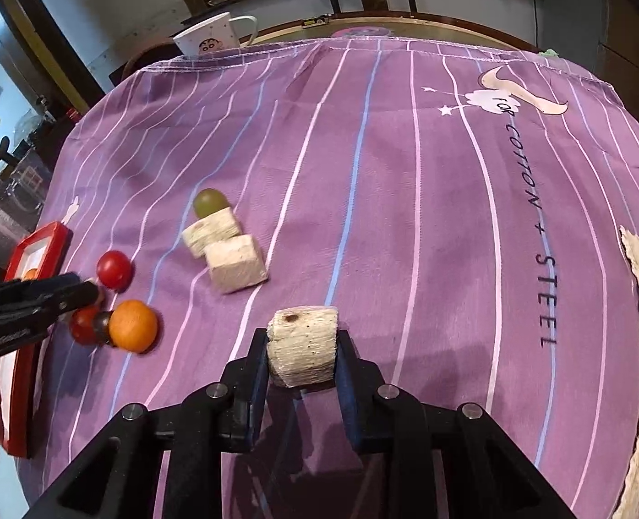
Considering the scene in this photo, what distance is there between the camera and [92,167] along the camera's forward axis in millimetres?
308

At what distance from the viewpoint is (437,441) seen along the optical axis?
0.203 ft

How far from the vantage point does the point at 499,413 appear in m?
0.097

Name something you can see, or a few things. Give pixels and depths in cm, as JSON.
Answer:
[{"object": "pale chunk", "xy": [303, 345], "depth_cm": 10.3}]

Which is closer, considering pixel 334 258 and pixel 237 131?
pixel 334 258

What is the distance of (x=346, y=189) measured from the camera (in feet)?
0.596

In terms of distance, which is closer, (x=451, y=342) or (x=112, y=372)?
(x=451, y=342)

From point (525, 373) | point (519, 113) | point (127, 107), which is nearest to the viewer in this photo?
point (525, 373)

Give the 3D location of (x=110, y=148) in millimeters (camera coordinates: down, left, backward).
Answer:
(-170, 309, -312)

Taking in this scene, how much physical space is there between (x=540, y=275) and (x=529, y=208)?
0.045 meters

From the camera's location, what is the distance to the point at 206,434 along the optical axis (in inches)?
2.17

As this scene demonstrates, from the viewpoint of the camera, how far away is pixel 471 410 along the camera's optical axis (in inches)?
2.55

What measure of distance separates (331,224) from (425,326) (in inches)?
3.22

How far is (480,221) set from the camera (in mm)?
144

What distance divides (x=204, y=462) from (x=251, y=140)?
244mm

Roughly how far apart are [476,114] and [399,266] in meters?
0.155

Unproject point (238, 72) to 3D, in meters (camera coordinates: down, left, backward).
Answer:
(-0.287, 0.117, -0.348)

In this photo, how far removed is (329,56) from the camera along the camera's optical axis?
0.290 metres
